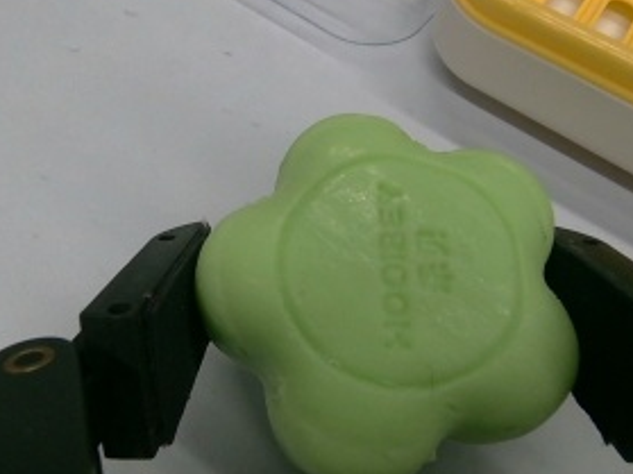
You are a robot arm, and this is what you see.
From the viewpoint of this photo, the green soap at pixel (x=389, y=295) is 0.07 m away.
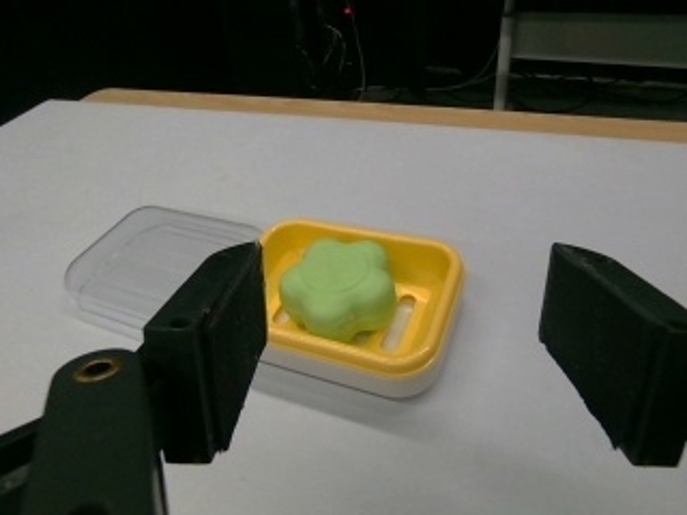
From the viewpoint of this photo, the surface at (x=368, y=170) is 0.41 m away.
